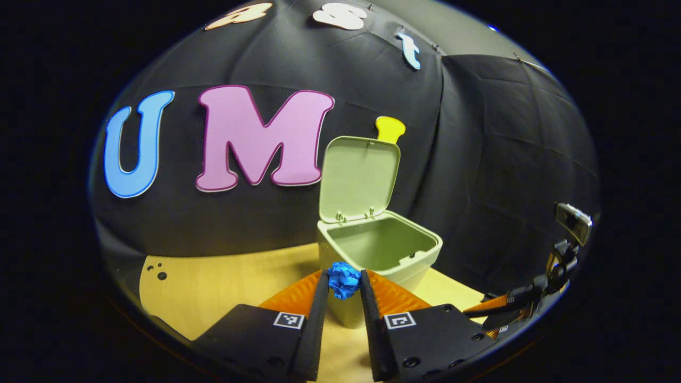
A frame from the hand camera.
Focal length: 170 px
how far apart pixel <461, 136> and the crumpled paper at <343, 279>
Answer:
808 mm
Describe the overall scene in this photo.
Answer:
A gripper reaches over a light yellow surface toward a small container with its lid open, holding a crumpled blue item between its fingers. Behind it hangs dark fabric decorated with large colorful letters. Another piece of equipment is visible at the right side of the view.
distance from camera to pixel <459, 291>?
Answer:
377 mm
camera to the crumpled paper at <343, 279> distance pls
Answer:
129 mm
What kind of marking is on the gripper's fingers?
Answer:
Each side has a small square black and white marker on it.
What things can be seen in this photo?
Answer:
There is a gripper, a crumpled blue item, an open pale green bin, colorful letters, a black cloth backdrop, a yellow surface and some equipment at the right.
